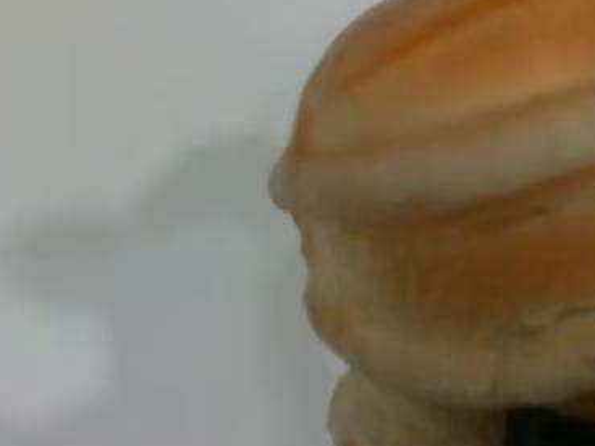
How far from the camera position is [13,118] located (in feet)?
1.114

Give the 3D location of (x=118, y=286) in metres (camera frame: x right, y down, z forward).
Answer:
(-0.062, 0.022, 0.338)

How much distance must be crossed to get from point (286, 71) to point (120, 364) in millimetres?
119

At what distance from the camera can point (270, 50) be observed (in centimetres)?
35.6

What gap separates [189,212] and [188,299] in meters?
0.031

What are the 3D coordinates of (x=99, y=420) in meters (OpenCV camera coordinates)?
(-0.067, 0.067, 0.331)

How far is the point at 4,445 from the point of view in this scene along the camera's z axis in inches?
12.83

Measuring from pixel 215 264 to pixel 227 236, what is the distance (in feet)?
0.034

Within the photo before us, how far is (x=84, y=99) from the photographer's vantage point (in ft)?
1.128

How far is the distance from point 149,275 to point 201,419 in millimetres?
53

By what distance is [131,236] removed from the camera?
0.341 metres

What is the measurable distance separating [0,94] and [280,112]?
3.86 inches

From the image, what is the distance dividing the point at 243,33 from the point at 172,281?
9.3 centimetres

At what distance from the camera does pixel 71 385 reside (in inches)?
13.04

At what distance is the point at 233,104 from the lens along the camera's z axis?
13.84 inches

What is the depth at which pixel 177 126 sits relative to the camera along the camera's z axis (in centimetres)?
34.8

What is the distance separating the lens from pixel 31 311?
0.332 metres

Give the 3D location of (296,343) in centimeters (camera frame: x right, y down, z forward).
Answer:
(0.0, 4.2, 34.5)
